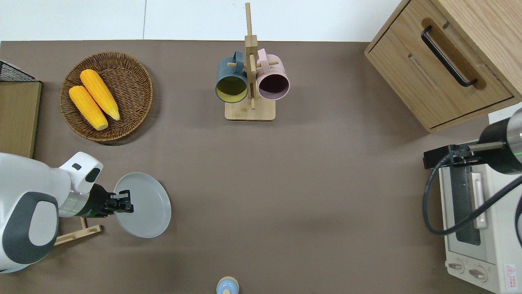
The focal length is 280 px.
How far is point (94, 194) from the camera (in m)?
0.591
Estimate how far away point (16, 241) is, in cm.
41.2
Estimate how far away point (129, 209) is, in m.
0.727
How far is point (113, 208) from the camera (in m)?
0.663
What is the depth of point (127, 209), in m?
0.720
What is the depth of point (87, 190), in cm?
56.1
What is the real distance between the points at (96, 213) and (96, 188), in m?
0.055
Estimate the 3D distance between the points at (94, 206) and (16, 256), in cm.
18.2
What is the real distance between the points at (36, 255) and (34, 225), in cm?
4.8
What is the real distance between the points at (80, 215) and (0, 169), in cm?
20.3
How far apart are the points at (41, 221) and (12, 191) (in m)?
0.061
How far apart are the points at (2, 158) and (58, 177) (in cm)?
9.3
